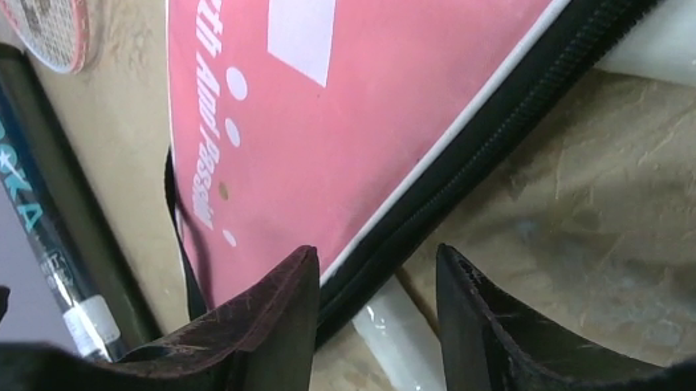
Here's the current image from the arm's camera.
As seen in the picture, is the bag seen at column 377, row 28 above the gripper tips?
yep
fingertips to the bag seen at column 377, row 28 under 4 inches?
yep
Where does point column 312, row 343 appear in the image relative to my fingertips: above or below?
below
